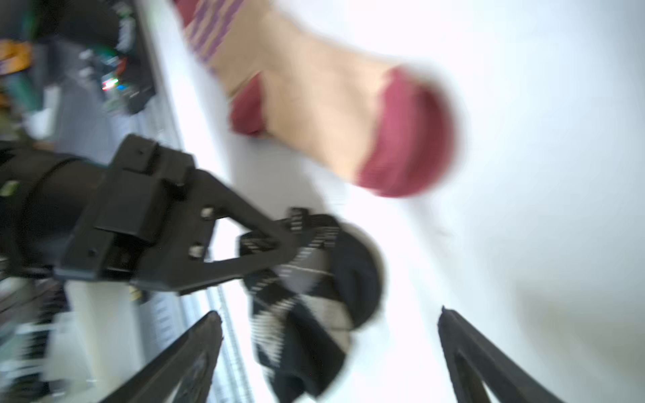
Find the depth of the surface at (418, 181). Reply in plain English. The range from the camera to the surface at (418, 181) is 14.2 centimetres.
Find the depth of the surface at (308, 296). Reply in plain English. The range from the camera to the surface at (308, 296) is 15.2 centimetres.
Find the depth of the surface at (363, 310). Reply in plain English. The range from the camera to the surface at (363, 310) is 16.1 centimetres.
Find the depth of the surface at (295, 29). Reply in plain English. The range from the camera to the surface at (295, 29) is 19.3 centimetres.
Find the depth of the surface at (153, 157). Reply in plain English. The range from the camera to the surface at (153, 157) is 11.4 centimetres.
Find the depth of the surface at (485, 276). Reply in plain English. The range from the camera to the surface at (485, 276) is 13.6 centimetres.
